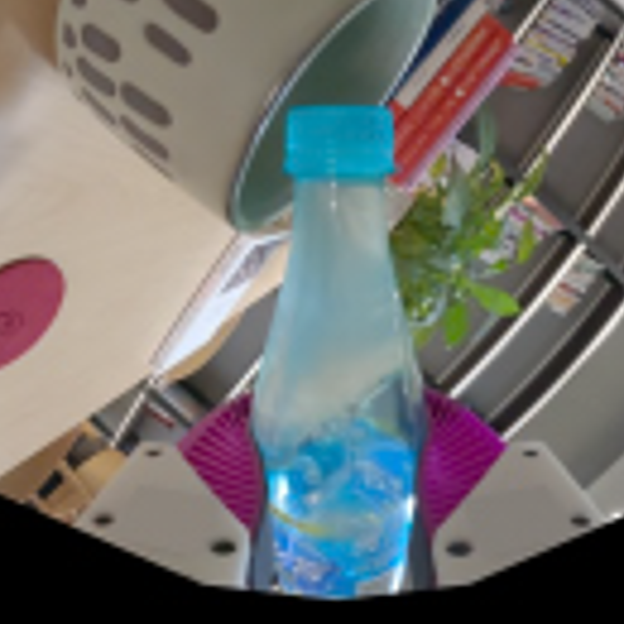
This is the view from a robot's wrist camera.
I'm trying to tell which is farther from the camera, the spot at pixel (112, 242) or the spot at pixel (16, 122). spot at pixel (112, 242)
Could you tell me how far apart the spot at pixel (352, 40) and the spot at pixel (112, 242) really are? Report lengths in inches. 7.4
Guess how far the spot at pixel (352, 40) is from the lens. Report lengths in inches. 5.1
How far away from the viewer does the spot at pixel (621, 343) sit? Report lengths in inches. 77.5
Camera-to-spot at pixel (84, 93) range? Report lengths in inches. 3.8
